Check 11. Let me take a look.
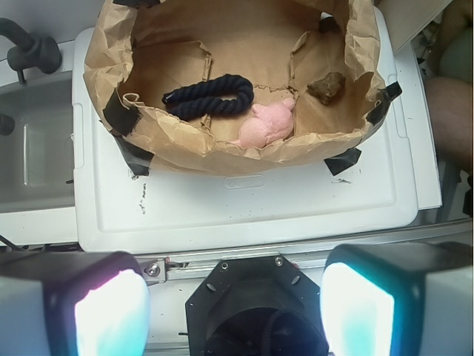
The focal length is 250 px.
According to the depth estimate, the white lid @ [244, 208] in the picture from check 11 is 0.282 metres from the camera.
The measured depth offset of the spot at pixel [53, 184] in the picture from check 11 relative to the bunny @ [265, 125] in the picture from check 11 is 0.052 metres.
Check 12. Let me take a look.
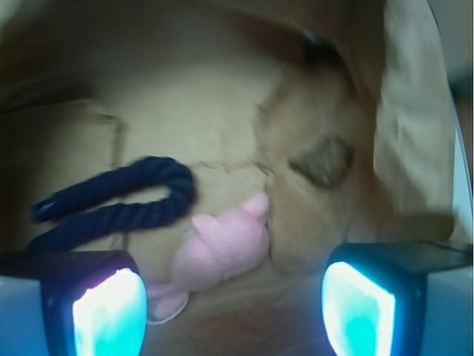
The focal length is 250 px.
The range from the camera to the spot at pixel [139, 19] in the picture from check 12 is 0.148 metres.
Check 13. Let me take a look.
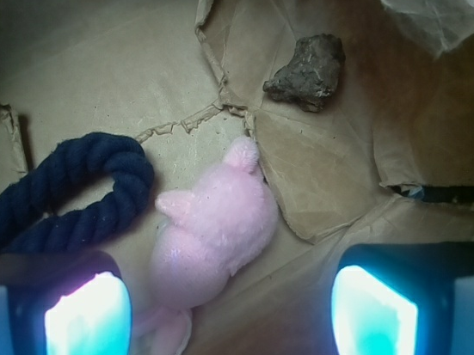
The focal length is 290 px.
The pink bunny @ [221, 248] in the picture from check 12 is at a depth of 0.138 metres.
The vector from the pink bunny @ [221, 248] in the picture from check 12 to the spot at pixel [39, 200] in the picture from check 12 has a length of 0.133 metres.
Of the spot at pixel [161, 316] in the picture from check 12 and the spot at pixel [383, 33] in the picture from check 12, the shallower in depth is the spot at pixel [383, 33] in the picture from check 12.
